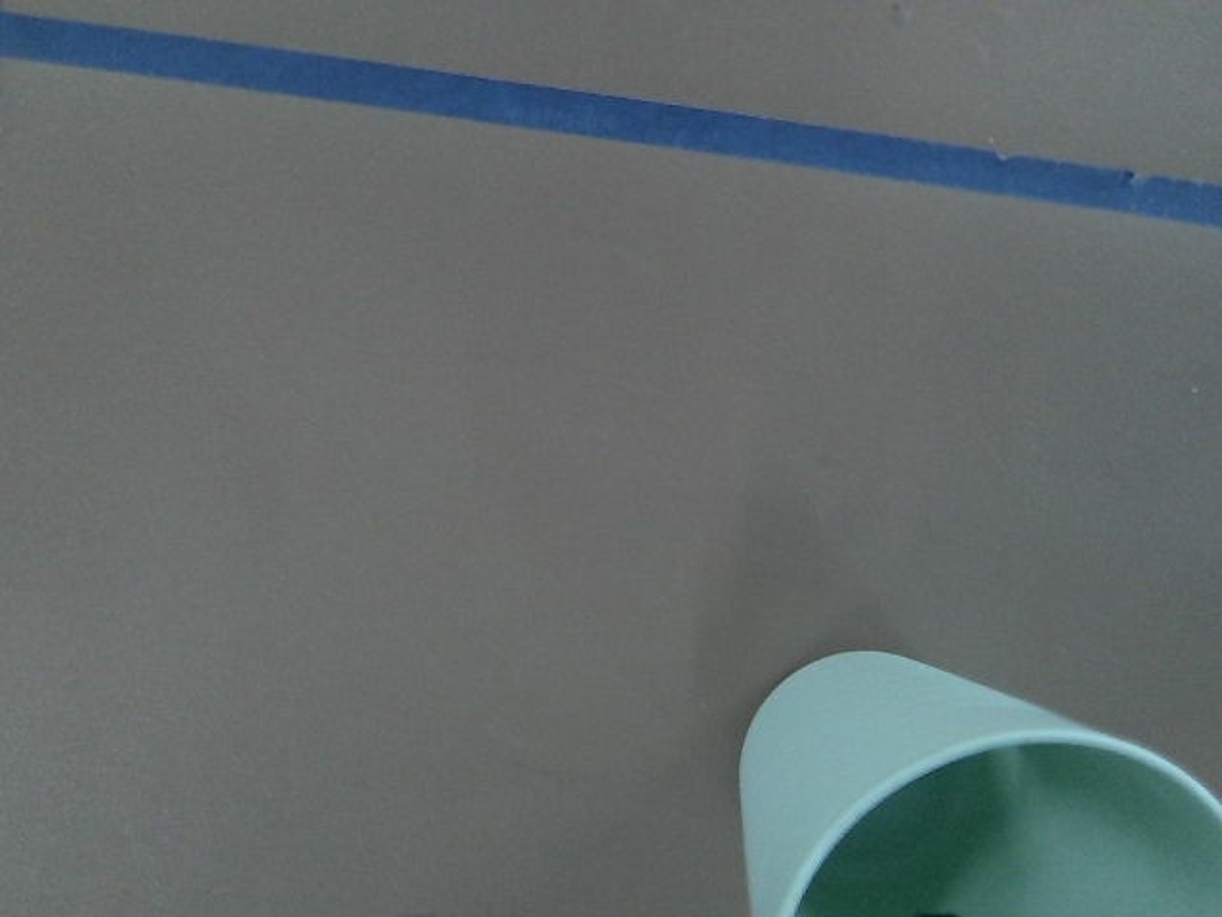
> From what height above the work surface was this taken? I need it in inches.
8.3
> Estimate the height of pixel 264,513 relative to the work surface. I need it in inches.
0.0
